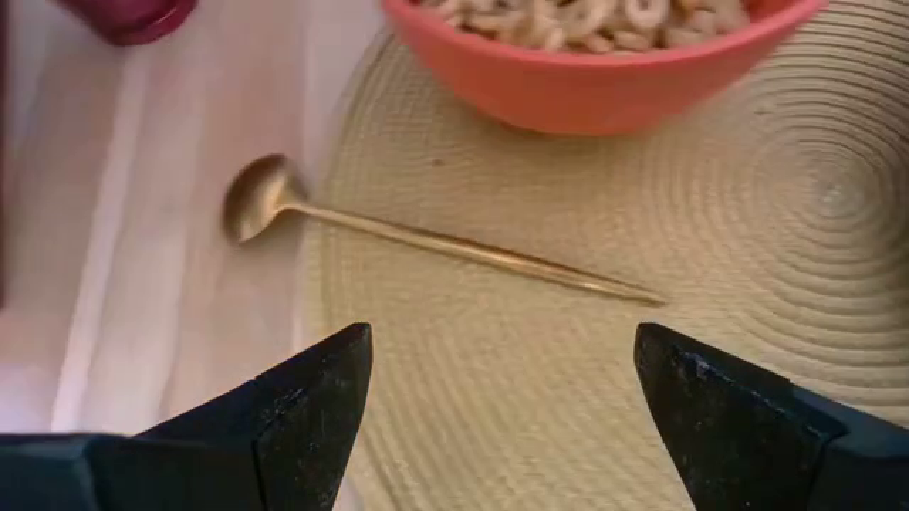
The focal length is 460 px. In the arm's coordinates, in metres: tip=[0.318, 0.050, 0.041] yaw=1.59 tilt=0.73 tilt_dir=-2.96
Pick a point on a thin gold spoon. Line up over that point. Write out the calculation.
Thin gold spoon: pixel (425, 243)
Going straight down, the gripper lands at: (511, 371)
Gap right in the picture ≈ -0.031 m
Gap up in the picture ≈ 0.050 m
Picture right, in the arm's axes = (cos(yaw), sin(yaw)) = (cos(1.59), sin(1.59)) = (-0.019, 1.000)
Picture up, in the arm's axes = (-sin(yaw), cos(yaw)) = (-1.000, -0.019)
Move = gap right * picture right + gap up * picture up = -0.031 * (-0.019, 1.000) + 0.050 * (-1.000, -0.019) = (-0.049, -0.032) m
New position = tip + move = (0.318, 0.050) + (-0.049, -0.032) = (0.269, 0.018) m
Length of the move = sqrt((-0.049)^2 + (-0.032)^2) = 0.059 m
Lined up to begin with (within 0.02 m)? 0.059 >= 0.02, so no
